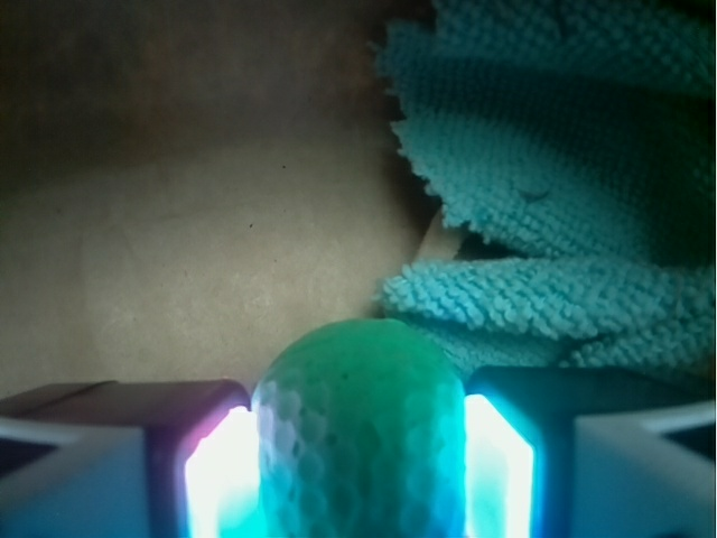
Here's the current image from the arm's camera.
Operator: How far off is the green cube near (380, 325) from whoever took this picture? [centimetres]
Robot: no green cube visible
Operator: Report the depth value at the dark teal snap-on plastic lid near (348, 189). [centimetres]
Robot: no dark teal snap-on plastic lid in view
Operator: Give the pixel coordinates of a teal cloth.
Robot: (549, 168)
